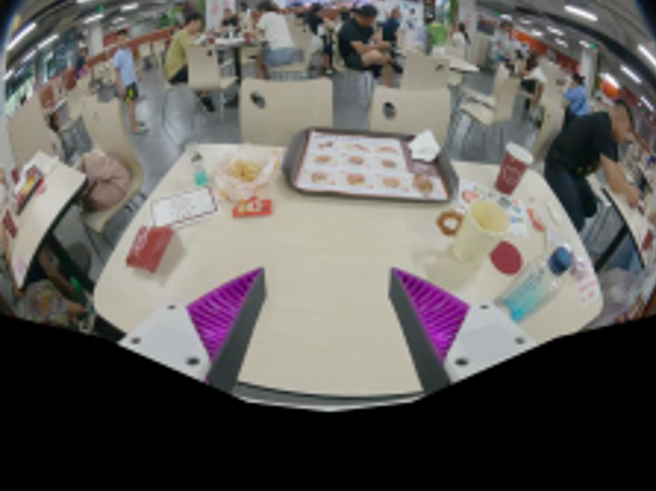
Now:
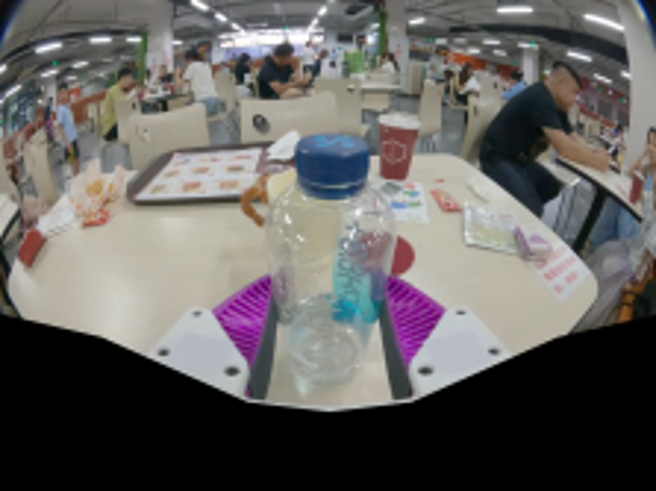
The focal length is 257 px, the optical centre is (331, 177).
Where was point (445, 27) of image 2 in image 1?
[512, 6]
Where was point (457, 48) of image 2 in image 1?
[521, 27]
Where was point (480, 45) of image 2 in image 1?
[544, 30]
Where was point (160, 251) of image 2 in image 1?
[358, 250]
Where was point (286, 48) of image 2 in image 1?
[370, 10]
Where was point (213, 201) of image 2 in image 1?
[383, 199]
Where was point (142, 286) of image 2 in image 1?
[356, 286]
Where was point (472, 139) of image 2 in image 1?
[541, 141]
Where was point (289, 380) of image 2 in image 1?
hidden
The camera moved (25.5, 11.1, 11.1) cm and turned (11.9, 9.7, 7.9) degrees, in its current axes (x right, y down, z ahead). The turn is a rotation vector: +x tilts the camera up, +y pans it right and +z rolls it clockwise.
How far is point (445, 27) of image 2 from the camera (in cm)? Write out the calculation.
Match in image 1: (512, 6)
Lens distortion: too large to triangulate
Estimated depth ~ 617.8 cm
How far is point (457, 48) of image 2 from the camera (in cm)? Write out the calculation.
Match in image 1: (521, 27)
Lens distortion: too large to triangulate
Estimated depth ~ 636.5 cm
